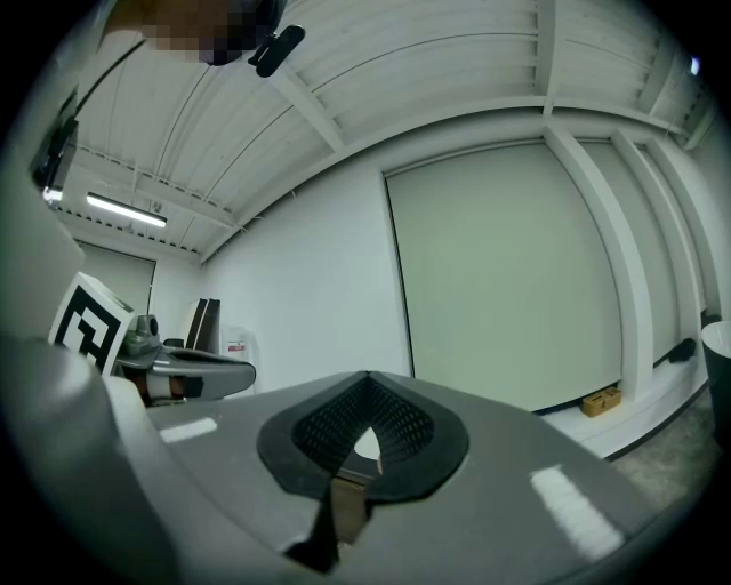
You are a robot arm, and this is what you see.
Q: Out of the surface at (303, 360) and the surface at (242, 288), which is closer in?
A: surface at (303, 360)
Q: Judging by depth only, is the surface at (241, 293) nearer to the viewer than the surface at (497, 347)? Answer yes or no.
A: No.
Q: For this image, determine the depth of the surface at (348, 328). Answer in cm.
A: 110
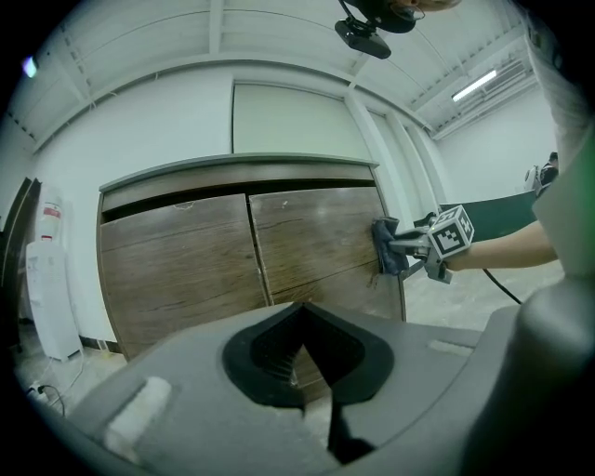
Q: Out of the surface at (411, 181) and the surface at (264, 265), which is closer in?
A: surface at (264, 265)
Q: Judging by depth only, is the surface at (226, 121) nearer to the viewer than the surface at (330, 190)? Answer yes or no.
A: No.
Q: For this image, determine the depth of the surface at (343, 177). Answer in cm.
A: 35
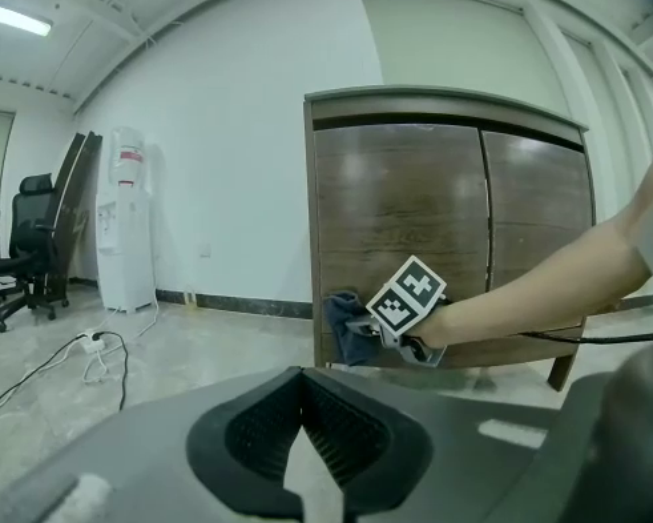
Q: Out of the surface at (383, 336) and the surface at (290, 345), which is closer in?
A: surface at (383, 336)
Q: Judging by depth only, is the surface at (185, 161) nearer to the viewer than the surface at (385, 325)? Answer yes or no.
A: No.
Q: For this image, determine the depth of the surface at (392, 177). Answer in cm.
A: 38
